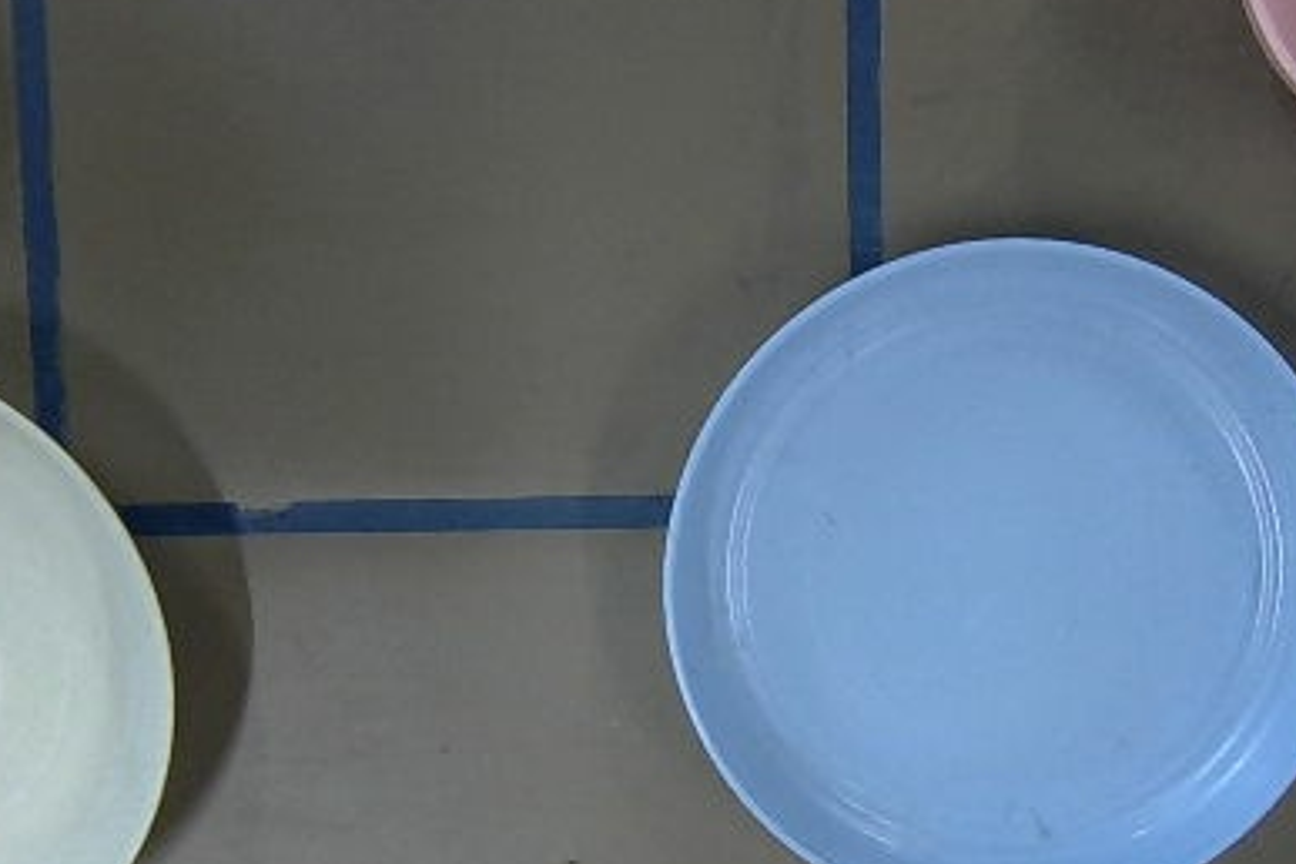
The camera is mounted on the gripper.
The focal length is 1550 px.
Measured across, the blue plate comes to 20.5 cm.
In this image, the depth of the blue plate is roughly 47.0 cm.
